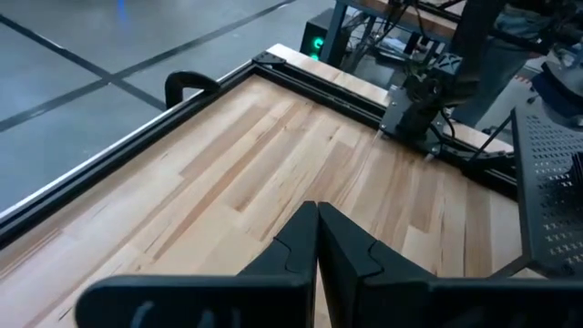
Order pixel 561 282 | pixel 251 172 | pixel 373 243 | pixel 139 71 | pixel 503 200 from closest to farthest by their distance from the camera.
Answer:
pixel 561 282 → pixel 373 243 → pixel 251 172 → pixel 503 200 → pixel 139 71

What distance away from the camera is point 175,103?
0.565m

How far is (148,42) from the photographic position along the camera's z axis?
2.325m

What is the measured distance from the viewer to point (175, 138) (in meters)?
0.481

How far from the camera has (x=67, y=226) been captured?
0.346 metres

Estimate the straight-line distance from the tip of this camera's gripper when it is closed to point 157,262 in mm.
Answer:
299

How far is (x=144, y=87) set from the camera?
1928 millimetres

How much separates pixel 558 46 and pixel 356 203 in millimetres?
1239

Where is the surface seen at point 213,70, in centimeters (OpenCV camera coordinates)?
(-61.0, -73.5, 224.6)

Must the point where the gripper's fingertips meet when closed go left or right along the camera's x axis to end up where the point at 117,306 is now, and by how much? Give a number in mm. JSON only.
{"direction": "left", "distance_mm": 31}

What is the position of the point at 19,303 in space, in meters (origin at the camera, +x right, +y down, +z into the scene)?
(-0.267, 0.133, 0.285)

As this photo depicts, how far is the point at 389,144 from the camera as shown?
59.6 centimetres

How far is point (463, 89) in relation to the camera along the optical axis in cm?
51.1

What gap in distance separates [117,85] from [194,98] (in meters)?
1.696

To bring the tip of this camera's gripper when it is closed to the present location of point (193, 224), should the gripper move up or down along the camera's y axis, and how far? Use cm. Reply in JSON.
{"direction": "down", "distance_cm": 5.6}

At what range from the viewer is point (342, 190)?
0.481 metres

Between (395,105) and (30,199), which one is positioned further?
(395,105)

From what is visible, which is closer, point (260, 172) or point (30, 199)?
point (30, 199)

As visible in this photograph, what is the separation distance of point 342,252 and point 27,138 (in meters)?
1.943

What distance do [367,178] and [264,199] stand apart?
0.191 m

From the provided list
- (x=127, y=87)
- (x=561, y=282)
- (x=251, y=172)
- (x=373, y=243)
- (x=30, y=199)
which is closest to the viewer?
(x=561, y=282)

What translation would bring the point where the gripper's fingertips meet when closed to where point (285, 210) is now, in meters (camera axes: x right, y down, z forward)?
(-0.022, 0.045, 0.320)

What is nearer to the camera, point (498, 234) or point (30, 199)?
point (30, 199)

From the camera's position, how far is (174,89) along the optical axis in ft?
1.801

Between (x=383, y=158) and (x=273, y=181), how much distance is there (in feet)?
0.739

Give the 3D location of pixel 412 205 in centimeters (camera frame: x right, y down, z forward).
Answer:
(19.8, 6.4, 49.1)

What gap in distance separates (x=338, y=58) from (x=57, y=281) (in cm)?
203.6
